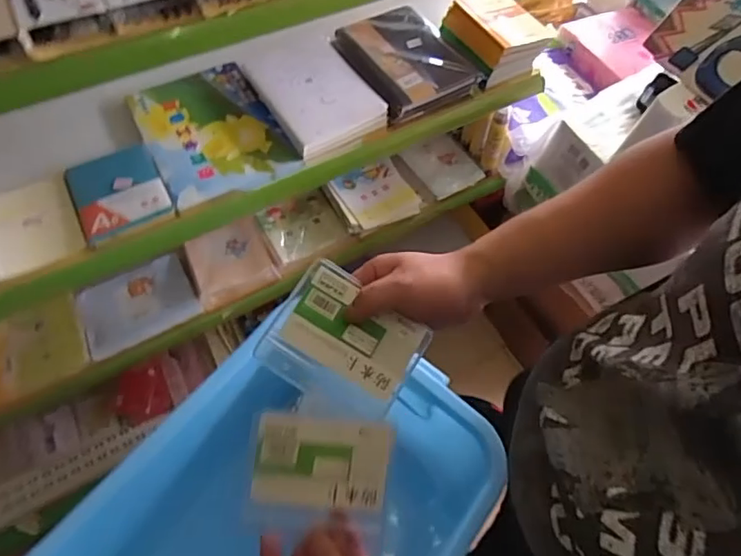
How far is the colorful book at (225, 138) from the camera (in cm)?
80.9
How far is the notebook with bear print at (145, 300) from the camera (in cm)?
93.7
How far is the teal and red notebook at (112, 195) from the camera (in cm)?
74.0
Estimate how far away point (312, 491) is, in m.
0.41
